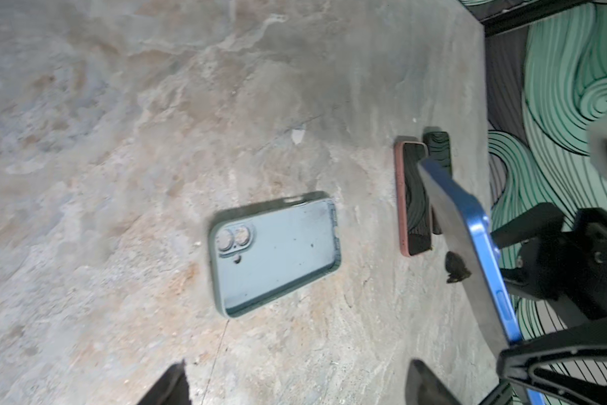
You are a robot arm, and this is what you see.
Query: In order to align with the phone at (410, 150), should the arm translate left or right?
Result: right
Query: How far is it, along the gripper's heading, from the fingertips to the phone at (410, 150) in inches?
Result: 14.8 inches
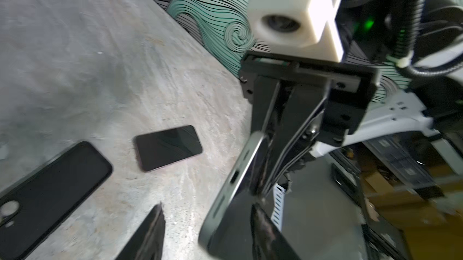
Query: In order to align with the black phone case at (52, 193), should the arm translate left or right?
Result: left
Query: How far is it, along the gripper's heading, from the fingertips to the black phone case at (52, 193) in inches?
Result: 5.0 inches
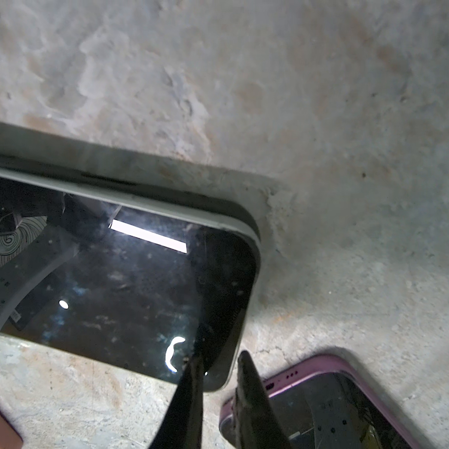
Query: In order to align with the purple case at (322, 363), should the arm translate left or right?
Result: right
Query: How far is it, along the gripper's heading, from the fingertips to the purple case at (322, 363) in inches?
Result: 0.3 inches
